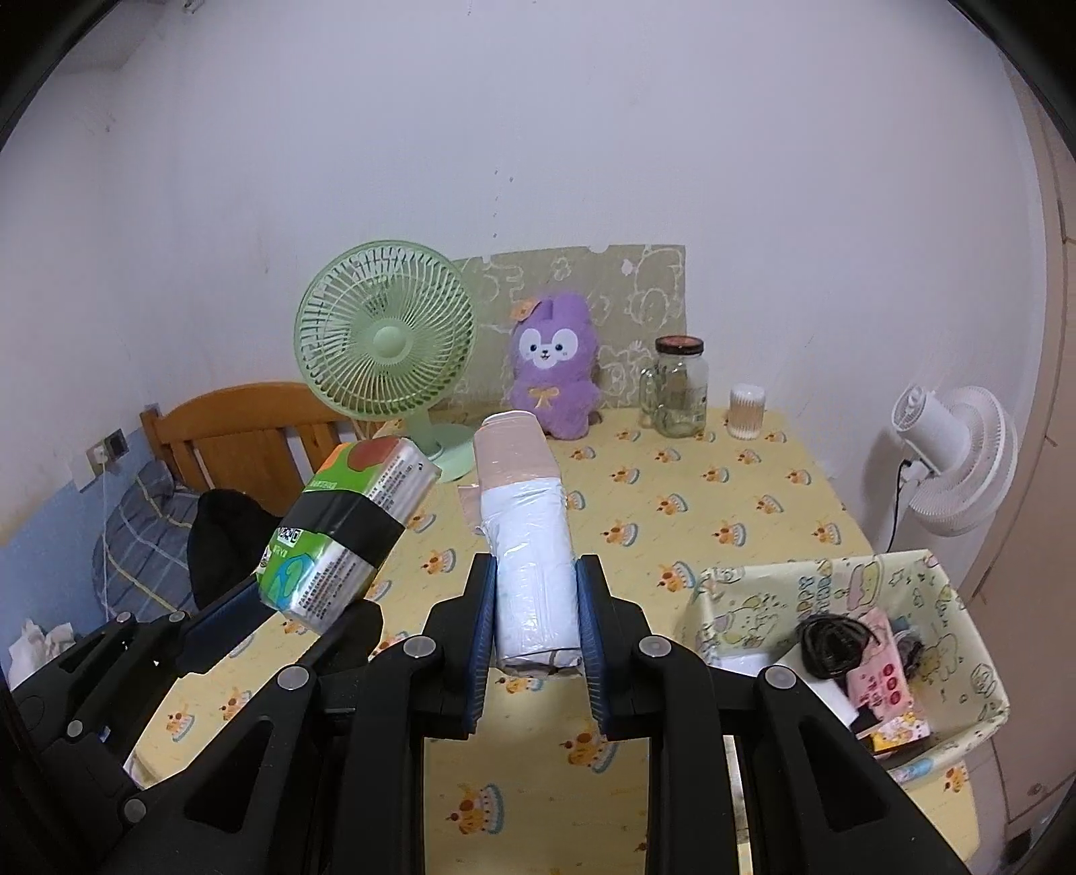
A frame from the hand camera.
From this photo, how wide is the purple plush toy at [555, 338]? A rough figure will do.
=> Approximately 12cm.
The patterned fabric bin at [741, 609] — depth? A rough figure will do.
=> Approximately 24cm.
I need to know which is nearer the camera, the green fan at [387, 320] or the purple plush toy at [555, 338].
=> The green fan.
